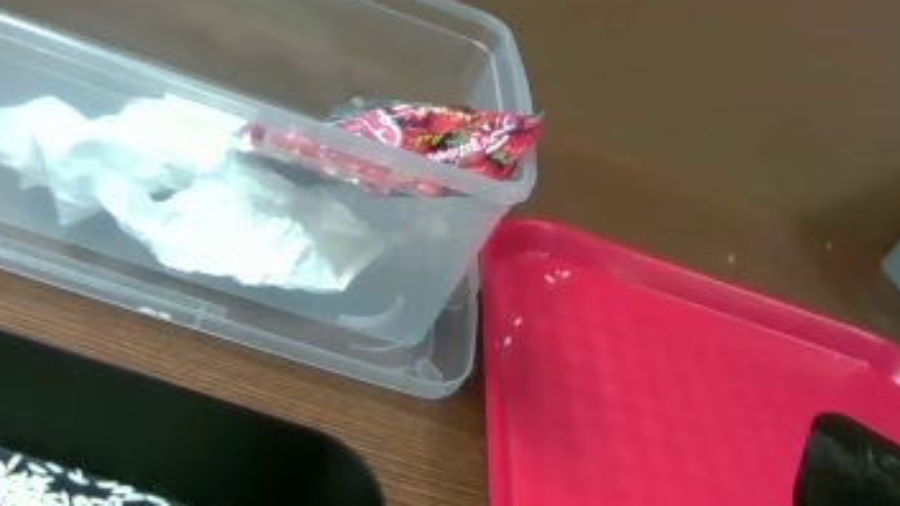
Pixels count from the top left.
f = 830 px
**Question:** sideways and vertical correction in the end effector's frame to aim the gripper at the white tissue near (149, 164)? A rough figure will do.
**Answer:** It's 10 cm left and 7 cm down in the gripper's frame.

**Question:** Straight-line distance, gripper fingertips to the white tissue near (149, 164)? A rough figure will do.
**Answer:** 24 cm from the fingertips.

